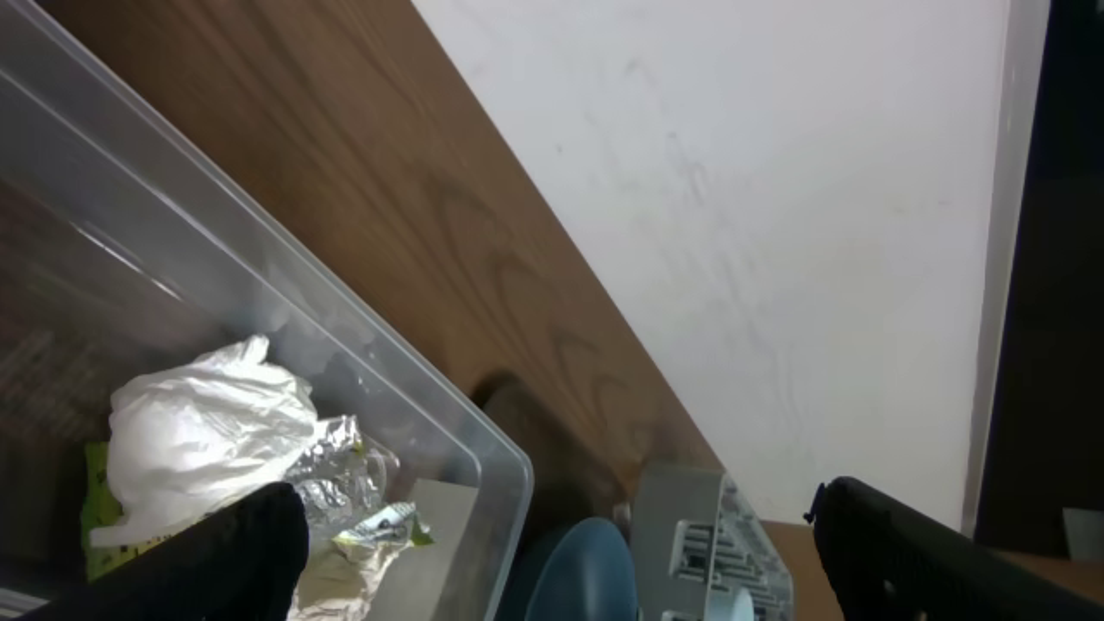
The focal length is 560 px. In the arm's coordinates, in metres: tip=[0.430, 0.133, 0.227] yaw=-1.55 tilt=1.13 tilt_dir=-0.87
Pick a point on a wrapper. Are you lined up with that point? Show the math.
Wrapper: at (395, 528)
Going straight down, the gripper lands at: (35, 440)
Gap right in the picture: about 0.117 m
Gap up in the picture: about -0.044 m
Picture right, in the arm's axes = (cos(yaw), sin(yaw)) = (cos(-1.55), sin(-1.55)) = (0.021, -1.000)
Picture up, in the arm's axes = (-sin(yaw), cos(yaw)) = (1.000, 0.021)
Move = gap right * picture right + gap up * picture up = 0.117 * (0.021, -1.000) + (-0.044) * (1.000, 0.021) = (-0.042, -0.118) m
New position = tip + move = (0.430, 0.133) + (-0.042, -0.118) = (0.388, 0.015) m
Length of the move = sqrt((-0.042)^2 + (-0.118)^2) = 0.125 m
Lined up (within 0.02 m)? 0.125 >= 0.02, so no
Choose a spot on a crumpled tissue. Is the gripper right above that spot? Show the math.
Crumpled tissue: at (197, 423)
Going straight down, the gripper lands at: (35, 440)
Gap right in the picture: about 0.040 m
Gap up in the picture: about 0.006 m
Picture right, in the arm's axes = (cos(yaw), sin(yaw)) = (cos(-1.55), sin(-1.55)) = (0.021, -1.000)
Picture up, in the arm's axes = (-sin(yaw), cos(yaw)) = (1.000, 0.021)
Move = gap right * picture right + gap up * picture up = 0.040 * (0.021, -1.000) + 0.006 * (1.000, 0.021) = (0.007, -0.040) m
New position = tip + move = (0.430, 0.133) + (0.007, -0.040) = (0.437, 0.093) m
Length of the move = sqrt(0.007^2 + (-0.040)^2) = 0.041 m
Lined up (within 0.02 m)? 0.041 >= 0.02, so no
